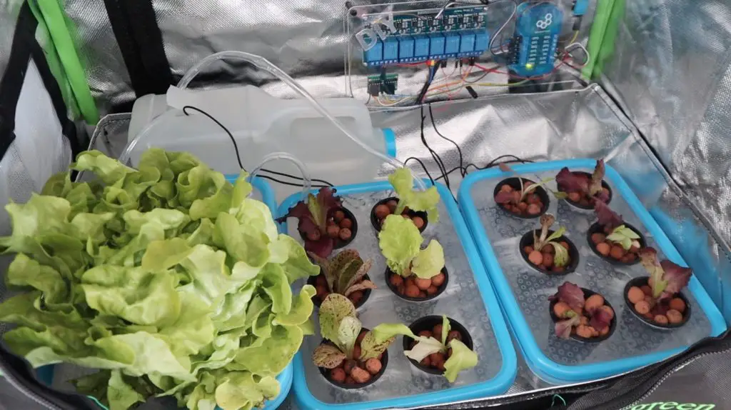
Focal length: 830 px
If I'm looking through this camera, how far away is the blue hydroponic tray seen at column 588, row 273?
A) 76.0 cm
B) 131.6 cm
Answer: A
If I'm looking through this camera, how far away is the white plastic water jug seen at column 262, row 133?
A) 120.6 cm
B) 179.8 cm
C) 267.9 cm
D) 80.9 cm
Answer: D
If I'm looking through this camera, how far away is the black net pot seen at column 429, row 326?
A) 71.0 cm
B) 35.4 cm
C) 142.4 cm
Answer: A
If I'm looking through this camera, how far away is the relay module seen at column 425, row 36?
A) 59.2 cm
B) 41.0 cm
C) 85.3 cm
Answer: C
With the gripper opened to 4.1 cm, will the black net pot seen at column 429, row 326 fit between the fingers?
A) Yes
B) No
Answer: B
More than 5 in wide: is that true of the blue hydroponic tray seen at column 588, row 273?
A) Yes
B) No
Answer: A
